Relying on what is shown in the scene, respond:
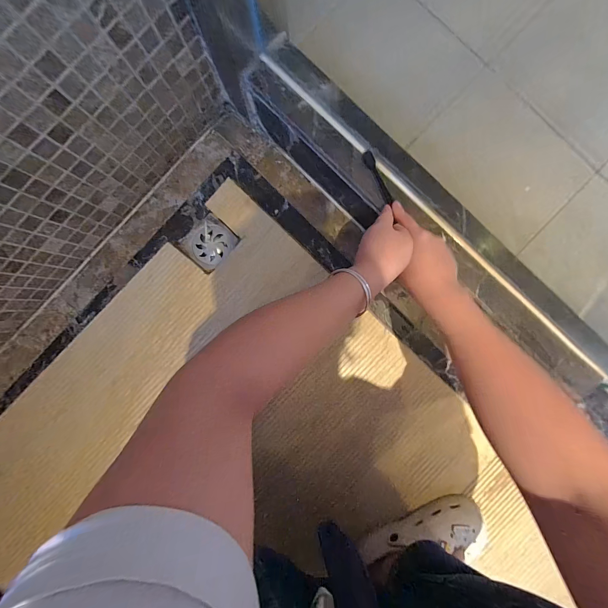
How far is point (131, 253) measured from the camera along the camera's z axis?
1.945ft

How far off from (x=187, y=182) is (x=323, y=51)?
39.7 cm

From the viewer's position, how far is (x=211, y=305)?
1.885ft

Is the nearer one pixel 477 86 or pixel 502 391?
pixel 502 391

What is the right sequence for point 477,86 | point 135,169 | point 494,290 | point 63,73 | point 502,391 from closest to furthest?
1. point 502,391
2. point 63,73
3. point 494,290
4. point 135,169
5. point 477,86

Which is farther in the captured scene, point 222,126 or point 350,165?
point 222,126

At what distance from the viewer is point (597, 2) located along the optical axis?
56.0 centimetres

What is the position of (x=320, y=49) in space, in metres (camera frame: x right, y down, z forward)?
(0.034, -0.534, 0.601)

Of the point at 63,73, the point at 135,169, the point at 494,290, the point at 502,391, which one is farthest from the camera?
the point at 135,169

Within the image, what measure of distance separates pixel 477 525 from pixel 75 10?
92.5cm

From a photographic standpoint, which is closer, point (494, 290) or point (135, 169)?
point (494, 290)

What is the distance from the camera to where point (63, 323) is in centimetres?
60.8

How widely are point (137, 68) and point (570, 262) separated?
2.689 feet

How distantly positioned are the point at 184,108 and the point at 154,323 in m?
0.398

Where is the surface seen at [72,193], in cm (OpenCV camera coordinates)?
(-36.4, -17.4, 45.1)

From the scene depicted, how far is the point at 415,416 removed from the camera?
57.2 cm

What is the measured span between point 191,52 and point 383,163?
0.333 m

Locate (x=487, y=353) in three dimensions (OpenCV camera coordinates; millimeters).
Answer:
(185, 50, 290)

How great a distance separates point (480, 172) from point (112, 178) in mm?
752

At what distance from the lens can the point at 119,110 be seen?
0.418m

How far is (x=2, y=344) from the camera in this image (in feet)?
1.852

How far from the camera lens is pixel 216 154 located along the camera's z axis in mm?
588

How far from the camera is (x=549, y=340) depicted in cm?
44.8
